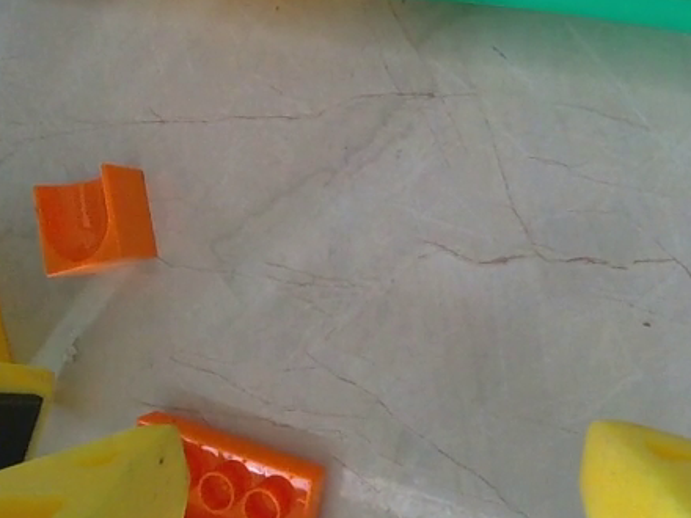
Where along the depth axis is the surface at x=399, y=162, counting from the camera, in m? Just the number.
0.188
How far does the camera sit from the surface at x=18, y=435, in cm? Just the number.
19.1
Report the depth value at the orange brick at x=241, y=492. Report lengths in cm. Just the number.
19.6
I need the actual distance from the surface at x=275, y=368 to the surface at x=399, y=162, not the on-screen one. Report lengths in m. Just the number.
0.077
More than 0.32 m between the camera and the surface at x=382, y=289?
no
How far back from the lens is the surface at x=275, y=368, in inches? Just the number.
8.0
